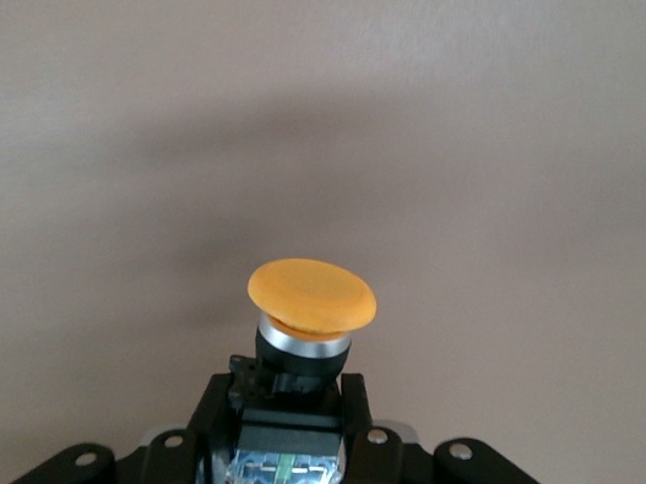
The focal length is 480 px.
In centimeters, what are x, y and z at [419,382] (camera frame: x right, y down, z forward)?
(7.3, 10.7, 36.4)

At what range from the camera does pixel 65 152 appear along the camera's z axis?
12.70 inches

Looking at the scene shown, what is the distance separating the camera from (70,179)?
1.080 feet

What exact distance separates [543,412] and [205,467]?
0.321 m

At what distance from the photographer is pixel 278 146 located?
0.311 m

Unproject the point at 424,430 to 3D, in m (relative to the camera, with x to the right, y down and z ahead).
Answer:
(0.080, 0.149, 0.379)

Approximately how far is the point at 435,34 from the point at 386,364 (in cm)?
23.2

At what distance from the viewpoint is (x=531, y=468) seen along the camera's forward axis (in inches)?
15.13

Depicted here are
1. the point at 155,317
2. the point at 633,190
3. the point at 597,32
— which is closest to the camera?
the point at 597,32

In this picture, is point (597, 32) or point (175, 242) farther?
point (175, 242)

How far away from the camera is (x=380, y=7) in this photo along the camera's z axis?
0.912ft

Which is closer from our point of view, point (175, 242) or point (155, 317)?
point (175, 242)

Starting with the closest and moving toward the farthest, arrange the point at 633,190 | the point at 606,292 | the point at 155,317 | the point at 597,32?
1. the point at 597,32
2. the point at 633,190
3. the point at 606,292
4. the point at 155,317

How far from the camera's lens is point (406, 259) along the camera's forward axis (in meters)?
0.331

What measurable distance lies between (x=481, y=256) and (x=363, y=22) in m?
0.171

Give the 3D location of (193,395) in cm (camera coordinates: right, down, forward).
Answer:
(-10.5, 12.3, 38.3)

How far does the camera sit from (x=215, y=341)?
1.196ft

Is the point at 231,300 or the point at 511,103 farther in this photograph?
the point at 231,300

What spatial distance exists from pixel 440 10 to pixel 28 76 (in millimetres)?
268

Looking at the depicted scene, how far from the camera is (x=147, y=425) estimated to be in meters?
0.396

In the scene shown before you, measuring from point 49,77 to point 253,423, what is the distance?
28.1 centimetres

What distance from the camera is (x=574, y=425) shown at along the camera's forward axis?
0.367 metres

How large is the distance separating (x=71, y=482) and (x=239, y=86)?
24.9cm
